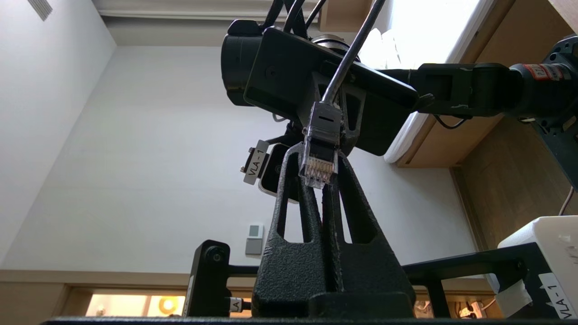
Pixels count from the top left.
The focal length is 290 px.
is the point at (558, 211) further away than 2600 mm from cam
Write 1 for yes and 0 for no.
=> 0
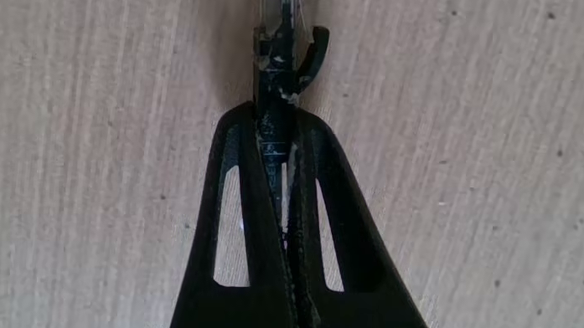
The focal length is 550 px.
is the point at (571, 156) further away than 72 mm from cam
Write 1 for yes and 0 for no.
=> 1
